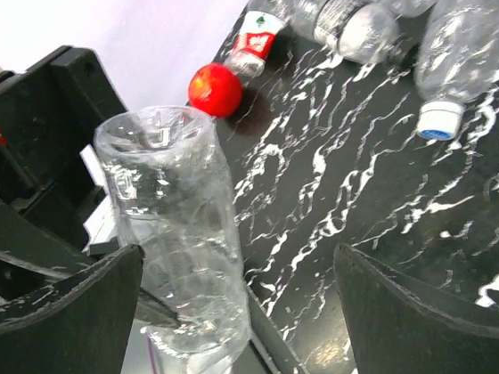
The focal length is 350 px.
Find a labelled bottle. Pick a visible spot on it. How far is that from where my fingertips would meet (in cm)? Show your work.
Where the fingertips would meet: at (239, 254), depth ~ 14.9 cm
Labelled bottle: at (464, 48), depth ~ 28.1 cm
Forward = object depth - fingertip depth = 28.1 - 14.9 = 13.2 cm
Right of the fingertips ~ 18.2 cm
Down from the fingertips ~ -15.0 cm
Total distance = sqrt(forward**2 + right**2 + down**2) = sqrt(13.2**2 + 18.2**2 + (-15.0)**2) = 27.0 cm
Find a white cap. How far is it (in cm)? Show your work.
Pixel: (440, 116)
Opposite edges: (436, 139), (444, 101)
Size in the image = sqrt((444 - 436)**2 + (139 - 101)**2) = 39 px
Physical size ~ 3.2 cm
Distance = focal length * physical size / size in the image = 350 * 3.2 / 39 = 28.7 cm
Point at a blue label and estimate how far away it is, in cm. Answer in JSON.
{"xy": [440, 135], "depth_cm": 29.7}
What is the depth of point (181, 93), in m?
0.666
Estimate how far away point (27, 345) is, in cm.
6.9
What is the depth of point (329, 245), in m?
0.380
